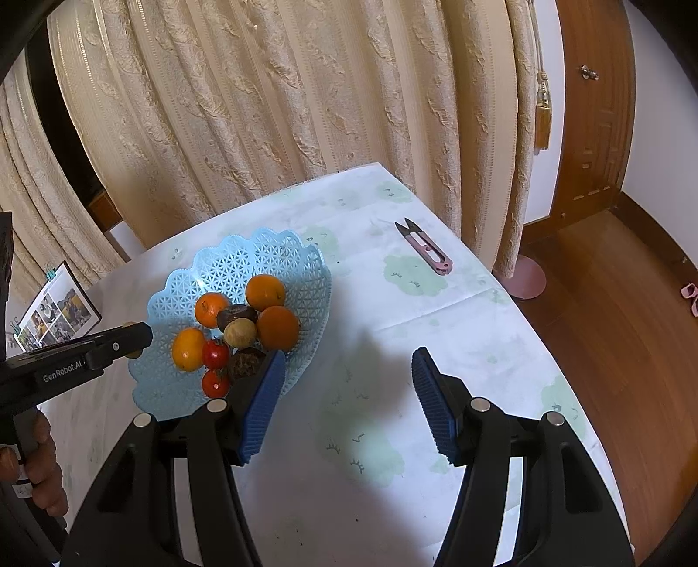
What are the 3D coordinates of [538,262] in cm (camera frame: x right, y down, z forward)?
(97.2, -12.0, 110.1)

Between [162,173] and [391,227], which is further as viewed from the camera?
[162,173]

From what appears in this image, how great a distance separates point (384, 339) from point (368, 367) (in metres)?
0.028

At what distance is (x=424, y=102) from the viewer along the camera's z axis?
0.548 metres

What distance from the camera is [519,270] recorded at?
1095 mm

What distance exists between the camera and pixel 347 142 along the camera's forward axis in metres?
0.650

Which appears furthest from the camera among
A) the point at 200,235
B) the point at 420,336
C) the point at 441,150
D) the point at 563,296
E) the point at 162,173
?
the point at 563,296

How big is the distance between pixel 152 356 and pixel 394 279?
259mm

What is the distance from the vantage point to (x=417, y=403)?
0.176 metres

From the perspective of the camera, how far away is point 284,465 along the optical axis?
162 mm

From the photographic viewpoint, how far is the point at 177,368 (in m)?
0.223

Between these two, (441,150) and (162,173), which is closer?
(162,173)

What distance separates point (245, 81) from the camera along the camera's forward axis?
46.8 cm

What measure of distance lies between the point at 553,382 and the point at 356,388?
159 mm

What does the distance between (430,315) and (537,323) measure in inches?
40.19

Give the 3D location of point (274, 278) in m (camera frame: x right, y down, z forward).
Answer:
(-0.069, -0.007, 0.252)

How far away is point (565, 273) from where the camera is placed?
1.016 meters
